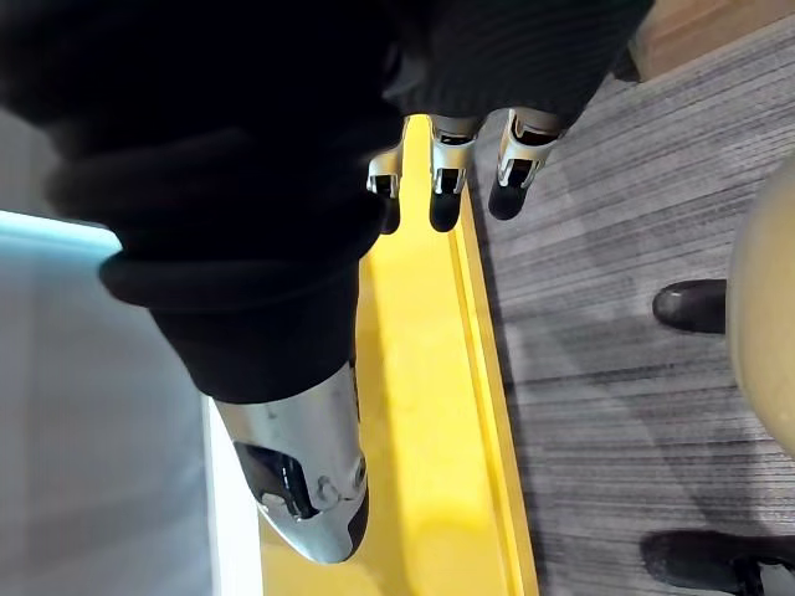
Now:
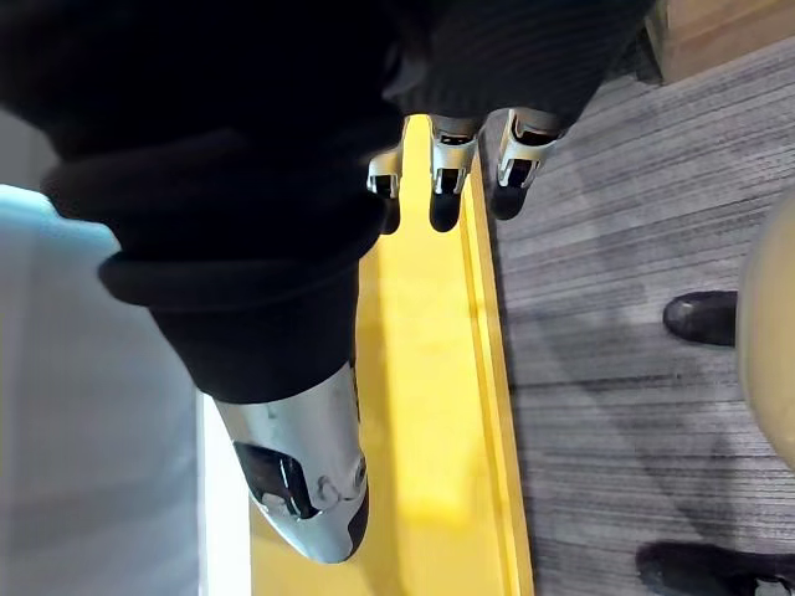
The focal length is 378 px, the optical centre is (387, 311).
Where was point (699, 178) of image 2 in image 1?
[681, 170]
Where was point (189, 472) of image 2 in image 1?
[197, 484]
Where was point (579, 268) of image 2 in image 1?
[569, 265]
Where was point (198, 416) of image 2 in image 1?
[204, 427]
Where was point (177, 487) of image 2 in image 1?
[185, 500]
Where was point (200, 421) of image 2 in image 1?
[207, 431]
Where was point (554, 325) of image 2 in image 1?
[547, 322]
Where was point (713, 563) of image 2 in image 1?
[716, 549]
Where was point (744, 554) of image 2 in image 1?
[745, 538]
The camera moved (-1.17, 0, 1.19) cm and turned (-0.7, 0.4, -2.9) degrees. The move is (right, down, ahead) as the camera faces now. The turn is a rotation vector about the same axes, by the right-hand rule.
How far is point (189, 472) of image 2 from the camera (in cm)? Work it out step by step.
In image 1: (197, 484)
Lens distortion: small
With the camera's turn undone = (197, 484) rotated by (0.7, -0.4, 2.9) degrees = (186, 469)
Disparity in x = 186 - 189 = -3 px, too small to triangulate
Estimated depth ≈ 86.2 cm
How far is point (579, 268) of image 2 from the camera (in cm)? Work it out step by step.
In image 1: (569, 265)
Lens distortion: small
With the camera's turn undone = (569, 265) rotated by (0.7, -0.4, 2.9) degrees = (568, 270)
Disparity in x = 568 - 579 = -11 px
Pixels from centre = 568 - 387 = 181 px
Depth = (focal length * move right - pixels from centre * move ahead) / disparity = (378 * (-1.17) - 181 * 1.19) / (-11) = (-442.26 - 215.39) / (-11) = -657.65 / (-11) = 59.8 cm
